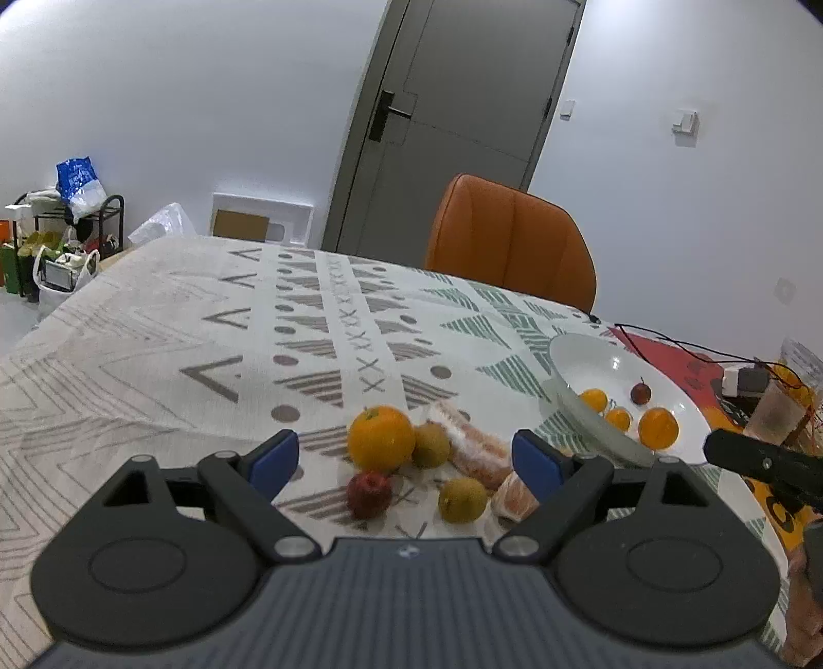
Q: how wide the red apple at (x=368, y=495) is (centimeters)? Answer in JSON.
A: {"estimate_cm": 2.3}
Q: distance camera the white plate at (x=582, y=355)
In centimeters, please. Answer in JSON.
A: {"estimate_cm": 39.1}
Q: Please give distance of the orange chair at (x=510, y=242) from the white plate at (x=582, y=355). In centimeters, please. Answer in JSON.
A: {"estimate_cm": 52.4}
